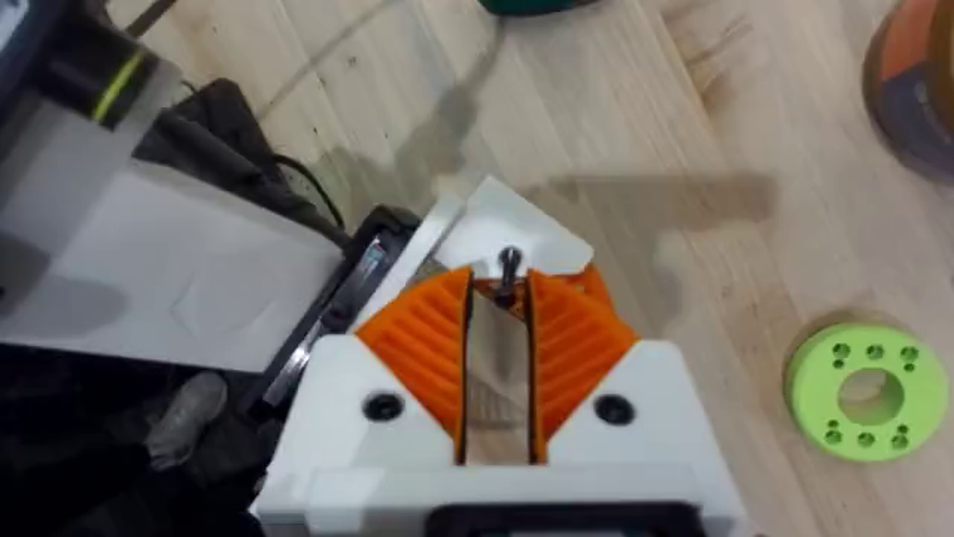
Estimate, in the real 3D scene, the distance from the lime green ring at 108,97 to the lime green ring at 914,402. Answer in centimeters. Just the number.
42.8
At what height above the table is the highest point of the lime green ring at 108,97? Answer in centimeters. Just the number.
28.2
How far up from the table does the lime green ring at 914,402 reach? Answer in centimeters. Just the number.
2.0
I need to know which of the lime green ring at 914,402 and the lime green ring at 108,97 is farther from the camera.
lime green ring at 914,402
